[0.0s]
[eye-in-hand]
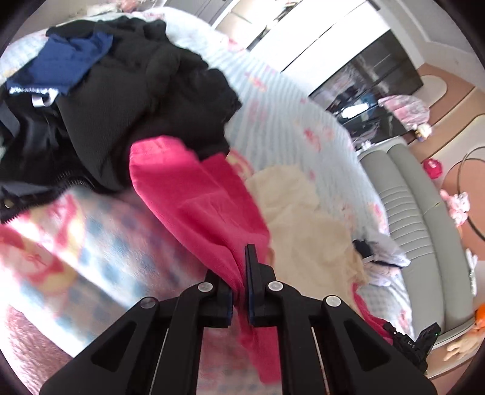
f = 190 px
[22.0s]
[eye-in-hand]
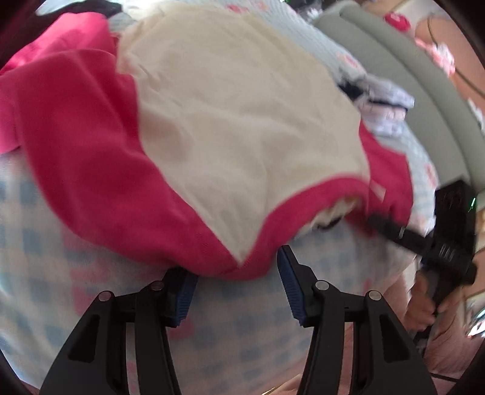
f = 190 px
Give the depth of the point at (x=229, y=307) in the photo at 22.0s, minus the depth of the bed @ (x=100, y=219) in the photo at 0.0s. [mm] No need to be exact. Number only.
-20

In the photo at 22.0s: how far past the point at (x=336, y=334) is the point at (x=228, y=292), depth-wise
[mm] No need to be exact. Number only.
69

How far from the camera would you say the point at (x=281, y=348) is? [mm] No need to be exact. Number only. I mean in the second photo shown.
123

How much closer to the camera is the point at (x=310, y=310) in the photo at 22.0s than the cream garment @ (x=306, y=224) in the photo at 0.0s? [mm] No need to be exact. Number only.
285

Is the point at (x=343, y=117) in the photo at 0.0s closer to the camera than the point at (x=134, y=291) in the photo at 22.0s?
No.

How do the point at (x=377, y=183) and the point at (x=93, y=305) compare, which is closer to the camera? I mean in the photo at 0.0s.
point at (x=93, y=305)

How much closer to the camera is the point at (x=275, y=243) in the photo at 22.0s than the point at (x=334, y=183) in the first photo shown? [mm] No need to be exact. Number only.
574

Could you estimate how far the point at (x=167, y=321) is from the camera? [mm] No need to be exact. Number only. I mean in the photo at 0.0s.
62

